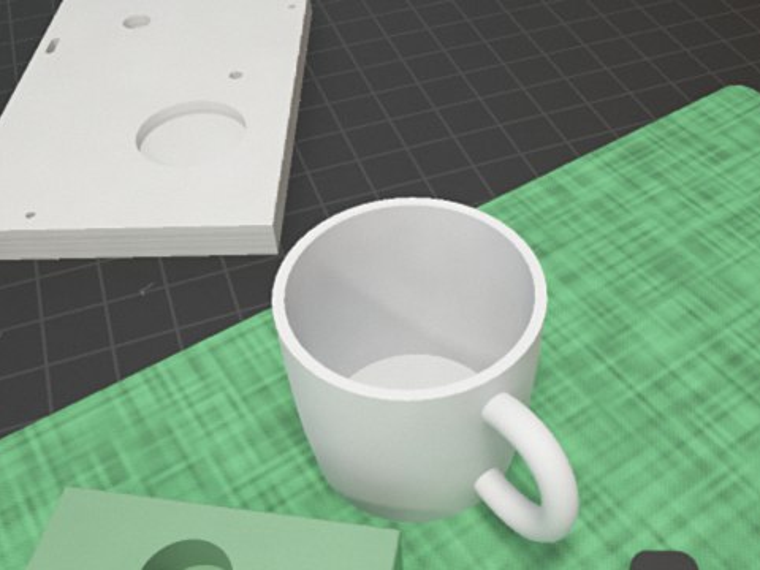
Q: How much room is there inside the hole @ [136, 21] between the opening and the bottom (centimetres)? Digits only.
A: 0.7
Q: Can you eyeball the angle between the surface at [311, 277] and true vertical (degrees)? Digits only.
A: 1
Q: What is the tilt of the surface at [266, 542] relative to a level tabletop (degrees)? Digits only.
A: 0
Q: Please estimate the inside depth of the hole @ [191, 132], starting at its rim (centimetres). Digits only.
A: 0.8
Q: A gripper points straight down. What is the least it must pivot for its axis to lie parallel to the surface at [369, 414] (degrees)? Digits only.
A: 0
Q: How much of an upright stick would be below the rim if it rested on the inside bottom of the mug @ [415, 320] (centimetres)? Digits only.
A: 7.1
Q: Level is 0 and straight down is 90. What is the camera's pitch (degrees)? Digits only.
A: 47
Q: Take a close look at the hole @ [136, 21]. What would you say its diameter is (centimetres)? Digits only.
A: 1.5
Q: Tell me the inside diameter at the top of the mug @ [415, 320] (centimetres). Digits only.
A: 7.2
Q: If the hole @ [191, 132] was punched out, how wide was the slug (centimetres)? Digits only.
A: 5.0
